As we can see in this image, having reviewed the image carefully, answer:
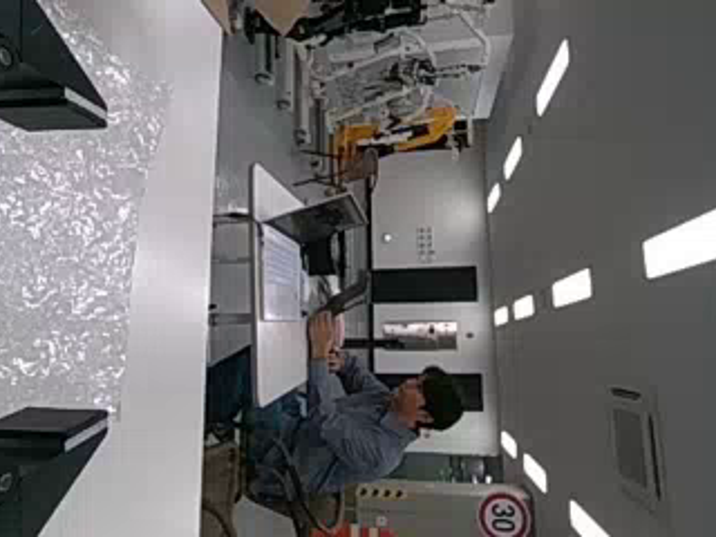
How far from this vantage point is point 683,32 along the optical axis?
3005 millimetres

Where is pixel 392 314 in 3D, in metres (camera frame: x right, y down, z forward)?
(0.509, 0.696, 7.443)

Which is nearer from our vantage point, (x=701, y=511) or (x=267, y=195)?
(x=267, y=195)

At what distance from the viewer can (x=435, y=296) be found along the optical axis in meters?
7.456

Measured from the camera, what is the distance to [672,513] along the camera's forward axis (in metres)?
3.188

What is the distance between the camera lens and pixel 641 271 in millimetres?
3524

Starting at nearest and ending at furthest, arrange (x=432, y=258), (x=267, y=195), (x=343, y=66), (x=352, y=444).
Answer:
1. (x=267, y=195)
2. (x=352, y=444)
3. (x=343, y=66)
4. (x=432, y=258)

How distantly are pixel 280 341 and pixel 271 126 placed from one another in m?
2.736

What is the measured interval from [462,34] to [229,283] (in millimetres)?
4557

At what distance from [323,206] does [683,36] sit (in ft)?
9.728

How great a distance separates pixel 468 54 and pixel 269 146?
136.51 inches

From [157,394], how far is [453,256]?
23.191 feet

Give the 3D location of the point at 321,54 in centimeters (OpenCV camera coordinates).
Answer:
(-38.9, -221.5, 499.0)

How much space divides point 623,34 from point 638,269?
5.800 ft

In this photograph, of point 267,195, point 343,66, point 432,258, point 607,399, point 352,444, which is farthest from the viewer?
point 432,258

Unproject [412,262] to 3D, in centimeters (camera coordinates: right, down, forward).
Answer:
(80.3, -8.5, 735.8)

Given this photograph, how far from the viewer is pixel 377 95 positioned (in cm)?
508.5

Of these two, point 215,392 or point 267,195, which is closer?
point 267,195

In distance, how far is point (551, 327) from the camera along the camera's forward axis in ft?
17.706

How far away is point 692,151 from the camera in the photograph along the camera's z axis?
2939 millimetres

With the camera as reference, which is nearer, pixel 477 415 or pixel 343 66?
pixel 343 66

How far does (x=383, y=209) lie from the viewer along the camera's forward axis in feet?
24.195

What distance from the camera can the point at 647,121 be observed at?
3.410 m
